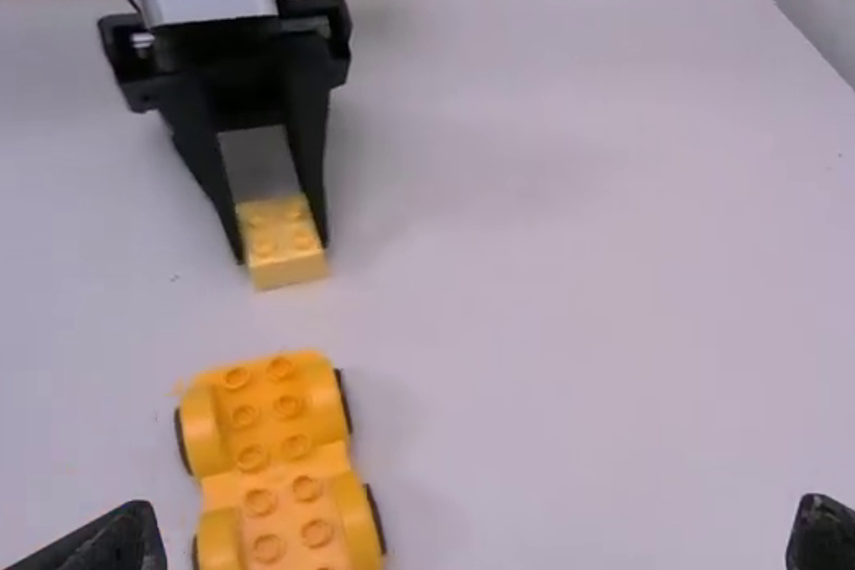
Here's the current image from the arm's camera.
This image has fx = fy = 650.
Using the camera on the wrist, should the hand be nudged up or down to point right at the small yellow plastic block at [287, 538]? Down.
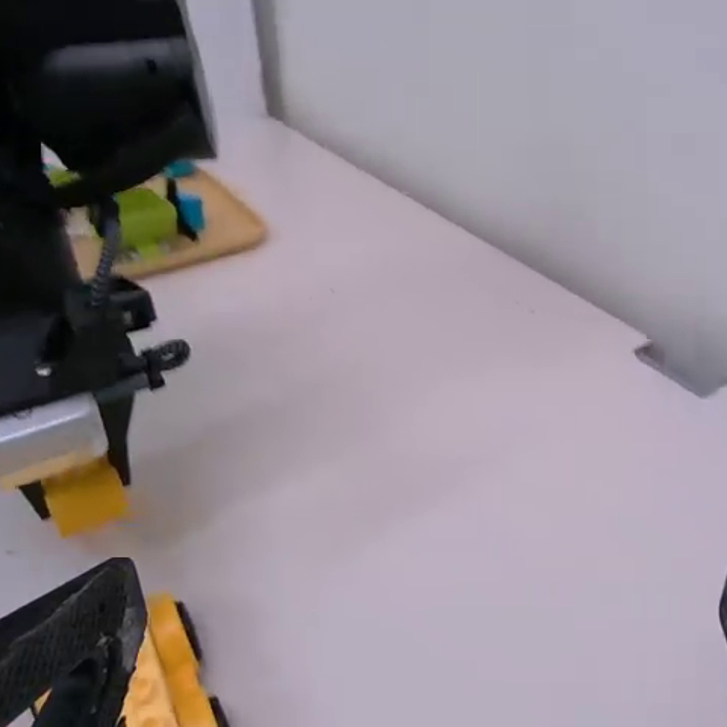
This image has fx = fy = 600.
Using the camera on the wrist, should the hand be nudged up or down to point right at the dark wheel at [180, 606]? Down.
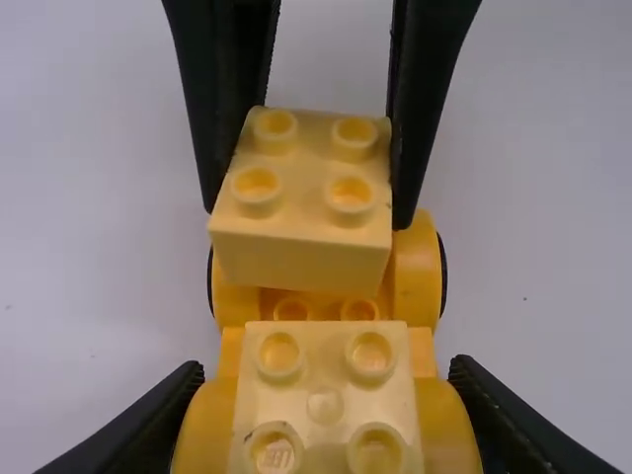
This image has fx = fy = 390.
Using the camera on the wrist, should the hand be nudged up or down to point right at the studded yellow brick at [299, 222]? Up.
